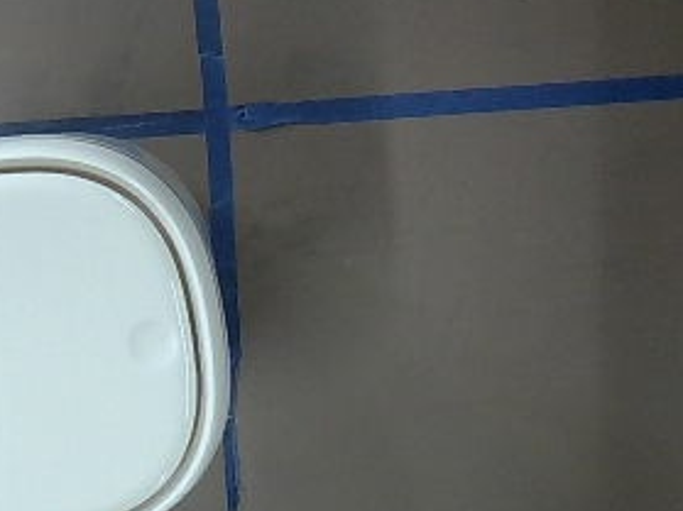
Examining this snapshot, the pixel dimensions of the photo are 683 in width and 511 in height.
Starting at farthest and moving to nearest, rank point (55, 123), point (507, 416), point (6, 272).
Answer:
point (507, 416) > point (55, 123) > point (6, 272)

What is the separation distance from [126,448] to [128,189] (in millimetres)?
81

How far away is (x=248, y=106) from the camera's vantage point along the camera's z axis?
469 mm

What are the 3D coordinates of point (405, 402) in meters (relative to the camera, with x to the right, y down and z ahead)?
(0.028, 0.064, 0.495)

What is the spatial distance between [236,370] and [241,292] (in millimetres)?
35

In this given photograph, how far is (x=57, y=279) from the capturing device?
13.19 inches

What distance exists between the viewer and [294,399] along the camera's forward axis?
49.0cm

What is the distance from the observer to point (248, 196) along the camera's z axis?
47.5cm

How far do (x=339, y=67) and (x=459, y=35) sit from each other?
0.164 feet

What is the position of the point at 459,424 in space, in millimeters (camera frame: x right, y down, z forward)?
(51, 74, 499)

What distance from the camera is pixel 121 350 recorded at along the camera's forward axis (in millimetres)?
341

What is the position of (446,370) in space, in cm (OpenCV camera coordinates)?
(4.5, 5.0, 49.5)

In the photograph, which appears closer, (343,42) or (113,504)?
(113,504)

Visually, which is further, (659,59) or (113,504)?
(659,59)

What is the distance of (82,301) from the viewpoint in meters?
0.337

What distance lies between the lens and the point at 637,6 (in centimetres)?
47.8

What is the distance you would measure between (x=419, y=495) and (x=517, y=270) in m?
0.108

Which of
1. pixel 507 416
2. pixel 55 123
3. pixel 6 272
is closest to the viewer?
pixel 6 272

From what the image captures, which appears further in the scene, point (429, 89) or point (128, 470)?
point (429, 89)

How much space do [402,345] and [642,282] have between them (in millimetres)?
105

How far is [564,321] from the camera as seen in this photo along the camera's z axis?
0.496 m

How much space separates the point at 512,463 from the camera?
0.504m

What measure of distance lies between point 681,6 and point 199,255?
246 mm
